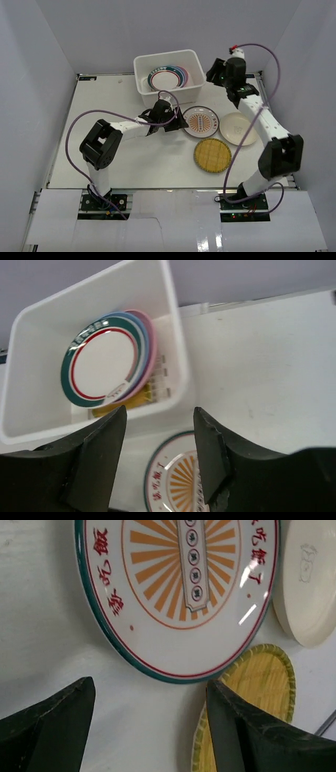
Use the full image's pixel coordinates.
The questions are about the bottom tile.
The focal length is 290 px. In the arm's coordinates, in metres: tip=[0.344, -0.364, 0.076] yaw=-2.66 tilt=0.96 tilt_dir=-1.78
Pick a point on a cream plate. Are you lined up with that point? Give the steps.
Cream plate: at (319, 554)
Going straight down, the gripper lands at: (95, 666)
Offset right in the image ≈ 0.307 m
Offset up in the image ≈ 0.096 m
Image right, in the arm's axes = (cos(yaw), sin(yaw)) = (cos(-2.66), sin(-2.66)) = (-0.886, -0.463)
Image up, in the arm's axes = (-sin(yaw), cos(yaw)) = (0.463, -0.886)
Move = offset right · image right + offset up · image up = 0.307 · (-0.886, -0.463) + 0.096 · (0.463, -0.886) = (-0.228, -0.227) m
Target = tip + move = (0.344, -0.364) + (-0.228, -0.227) = (0.116, -0.591) m
Distance to move = √((-0.228)² + (-0.227)²) = 0.322 m
Lined up (within 0.02 m)? 0.322 ≥ 0.02, so no
